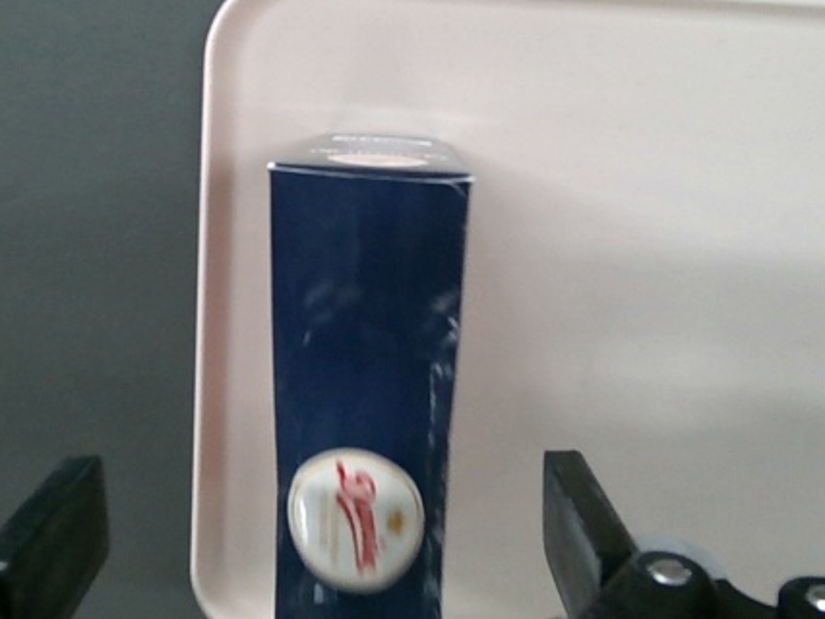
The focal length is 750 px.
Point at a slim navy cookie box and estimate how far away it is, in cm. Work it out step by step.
Location: (368, 395)
Edge pixels: (275, 402), (452, 402)
Size in pixels = 452 - 275 = 177 px
Physical size ≈ 5.6 cm
Distance from the camera = focal length * physical size / size in pixels = 750 * 5.6 / 177 = 23.7 cm
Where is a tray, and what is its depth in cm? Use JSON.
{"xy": [676, 184], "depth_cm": 29.6}
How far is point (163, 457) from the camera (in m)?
0.325
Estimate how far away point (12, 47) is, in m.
0.300
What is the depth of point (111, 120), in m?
0.303
